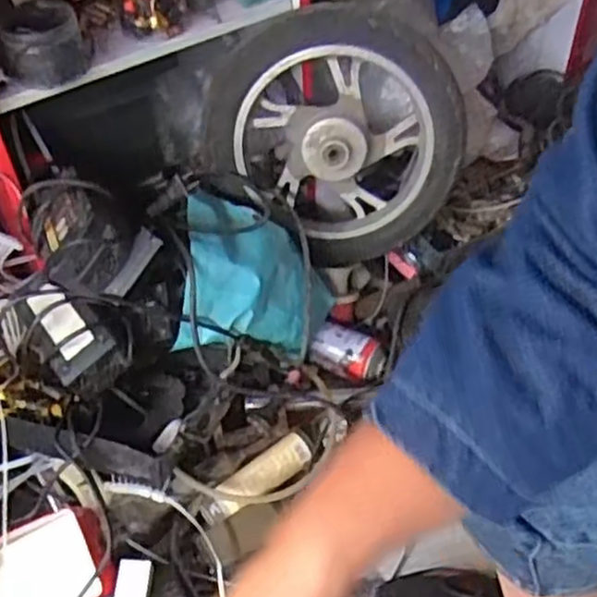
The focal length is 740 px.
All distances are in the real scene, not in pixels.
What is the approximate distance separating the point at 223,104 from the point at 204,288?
0.291 metres

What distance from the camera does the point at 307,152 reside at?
1.019 metres

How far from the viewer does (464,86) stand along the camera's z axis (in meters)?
1.072

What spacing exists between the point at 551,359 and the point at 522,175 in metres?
0.935

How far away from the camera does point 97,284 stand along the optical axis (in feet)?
2.638

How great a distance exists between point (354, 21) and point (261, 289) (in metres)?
0.360

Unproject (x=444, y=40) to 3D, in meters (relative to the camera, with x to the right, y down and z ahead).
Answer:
(0.229, -0.403, 1.165)

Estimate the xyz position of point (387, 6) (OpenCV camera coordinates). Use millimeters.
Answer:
(137, -449, 1147)

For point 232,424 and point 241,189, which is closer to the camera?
point 232,424

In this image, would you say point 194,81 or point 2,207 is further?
point 194,81

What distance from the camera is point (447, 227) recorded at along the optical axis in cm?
116.2

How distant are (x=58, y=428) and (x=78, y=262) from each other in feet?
0.635

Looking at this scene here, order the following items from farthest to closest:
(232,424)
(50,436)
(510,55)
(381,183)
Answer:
(510,55)
(381,183)
(232,424)
(50,436)

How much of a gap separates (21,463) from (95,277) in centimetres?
24.8

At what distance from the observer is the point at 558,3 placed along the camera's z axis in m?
1.369

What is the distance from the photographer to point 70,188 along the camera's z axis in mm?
832

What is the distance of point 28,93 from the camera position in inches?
32.57

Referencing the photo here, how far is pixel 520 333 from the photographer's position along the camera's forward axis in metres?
0.353

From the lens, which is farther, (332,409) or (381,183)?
(381,183)

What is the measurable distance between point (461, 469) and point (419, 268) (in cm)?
81.8

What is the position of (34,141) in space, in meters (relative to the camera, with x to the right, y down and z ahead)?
(-0.321, -0.191, 0.908)

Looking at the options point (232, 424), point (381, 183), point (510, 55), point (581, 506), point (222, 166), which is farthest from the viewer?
point (510, 55)

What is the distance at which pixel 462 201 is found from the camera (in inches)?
46.40
